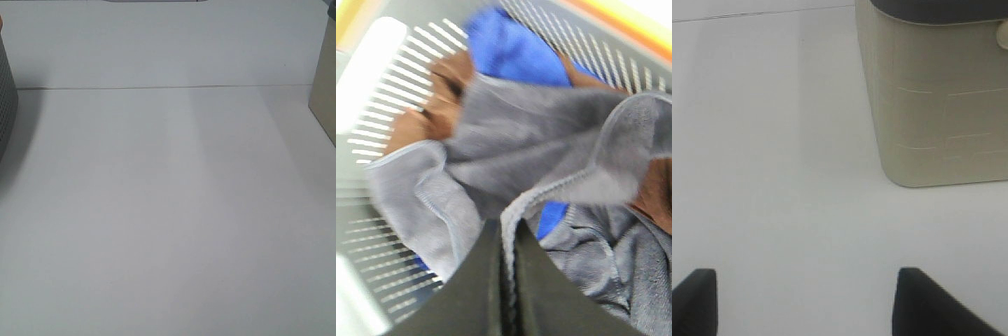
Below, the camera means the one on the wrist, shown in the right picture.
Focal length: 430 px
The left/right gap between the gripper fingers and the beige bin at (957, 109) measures 11.8 cm right.
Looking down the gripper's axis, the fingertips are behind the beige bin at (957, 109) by 21.4 cm.
